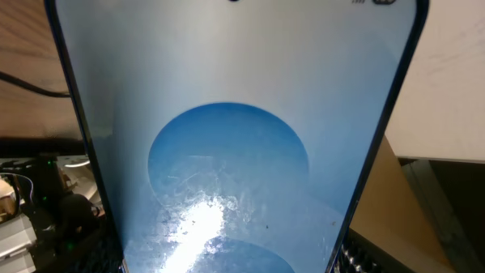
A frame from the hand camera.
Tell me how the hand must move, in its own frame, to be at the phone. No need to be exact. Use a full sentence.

The gripper-frame move from the fingertips to the phone is 0 centimeters to the right, 6 centimeters up and 1 centimeter back.

